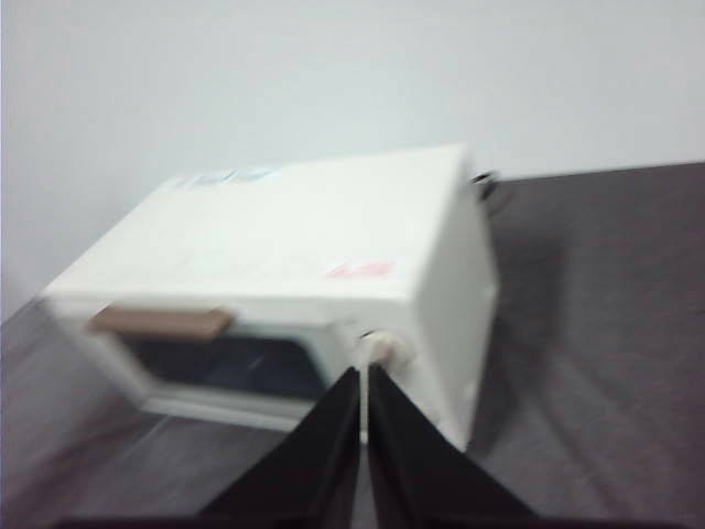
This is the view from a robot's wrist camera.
end effector tip to the oven near (296, 266) distance (mm)	246
